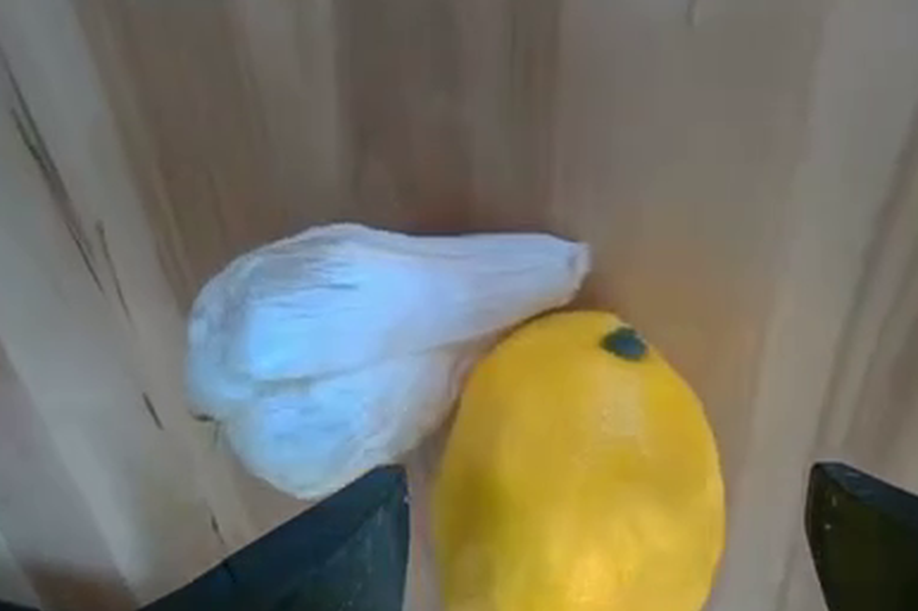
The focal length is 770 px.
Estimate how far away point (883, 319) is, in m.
0.12
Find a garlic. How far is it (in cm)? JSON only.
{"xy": [348, 317], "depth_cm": 10.7}
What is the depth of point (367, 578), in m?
0.08
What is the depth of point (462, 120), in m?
0.12
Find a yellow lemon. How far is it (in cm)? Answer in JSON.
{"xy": [579, 493], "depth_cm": 10.8}
